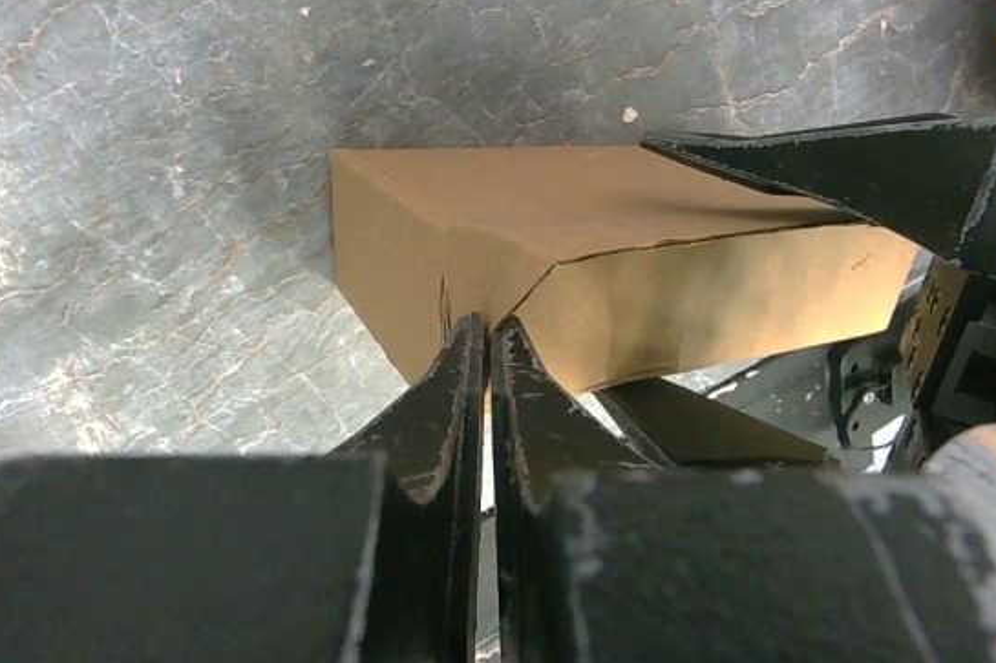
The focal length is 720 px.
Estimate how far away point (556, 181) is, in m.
0.22
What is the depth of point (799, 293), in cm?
18.5
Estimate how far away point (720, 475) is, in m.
0.03
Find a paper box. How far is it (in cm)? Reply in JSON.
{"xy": [633, 262], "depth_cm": 15.7}
